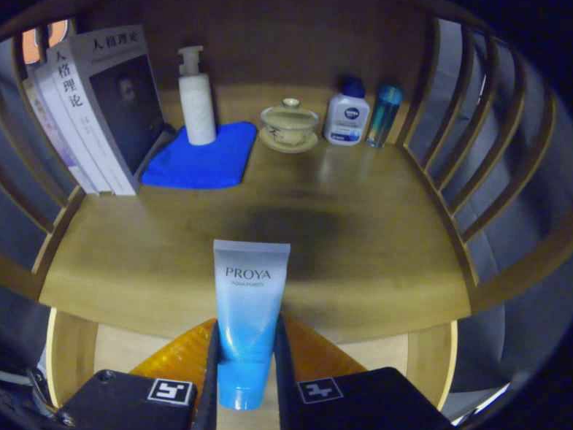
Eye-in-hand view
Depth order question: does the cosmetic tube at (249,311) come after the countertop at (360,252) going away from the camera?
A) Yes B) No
B
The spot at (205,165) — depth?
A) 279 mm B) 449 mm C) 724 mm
A
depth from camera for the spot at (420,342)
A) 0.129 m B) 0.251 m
B
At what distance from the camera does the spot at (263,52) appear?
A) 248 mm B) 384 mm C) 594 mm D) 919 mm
A
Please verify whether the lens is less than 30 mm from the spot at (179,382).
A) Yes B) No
B
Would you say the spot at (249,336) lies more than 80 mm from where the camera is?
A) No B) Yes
B
